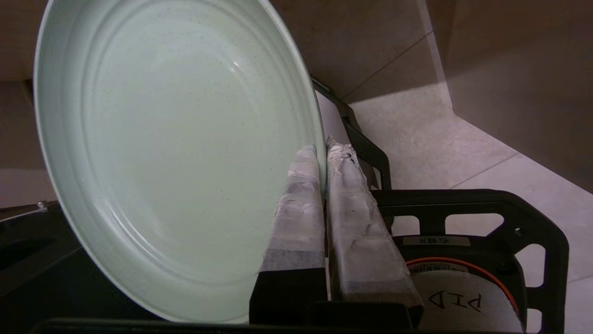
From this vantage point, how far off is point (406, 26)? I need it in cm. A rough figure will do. Its depth is about 67 centimetres.
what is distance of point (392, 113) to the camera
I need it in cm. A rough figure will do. That's 74 centimetres.
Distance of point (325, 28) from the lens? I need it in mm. I'd estimate 734 millimetres.
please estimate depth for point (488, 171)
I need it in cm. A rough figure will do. About 70 centimetres.
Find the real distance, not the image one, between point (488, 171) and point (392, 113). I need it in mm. I get 261 millimetres.
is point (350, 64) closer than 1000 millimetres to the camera yes
